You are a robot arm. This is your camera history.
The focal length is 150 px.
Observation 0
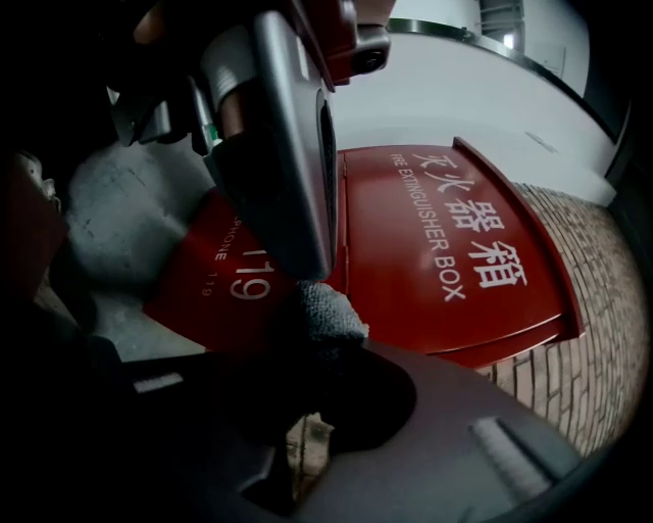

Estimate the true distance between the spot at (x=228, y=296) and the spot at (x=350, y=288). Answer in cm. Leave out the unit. 12.3
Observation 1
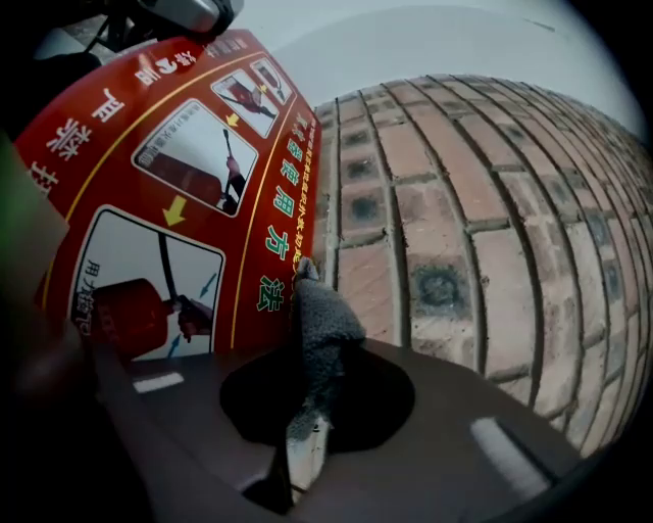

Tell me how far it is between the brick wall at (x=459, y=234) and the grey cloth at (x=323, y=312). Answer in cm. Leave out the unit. 12.6
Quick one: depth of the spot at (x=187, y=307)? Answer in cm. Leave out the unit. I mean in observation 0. 14.9
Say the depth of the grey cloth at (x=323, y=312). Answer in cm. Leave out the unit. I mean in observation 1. 9.1
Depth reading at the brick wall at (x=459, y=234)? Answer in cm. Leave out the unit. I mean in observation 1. 10.4
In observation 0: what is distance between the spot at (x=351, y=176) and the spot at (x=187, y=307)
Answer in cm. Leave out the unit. 27.7
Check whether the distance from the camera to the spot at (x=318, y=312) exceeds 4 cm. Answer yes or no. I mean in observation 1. Yes.
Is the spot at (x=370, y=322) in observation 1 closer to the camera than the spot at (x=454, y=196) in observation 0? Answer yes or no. Yes.
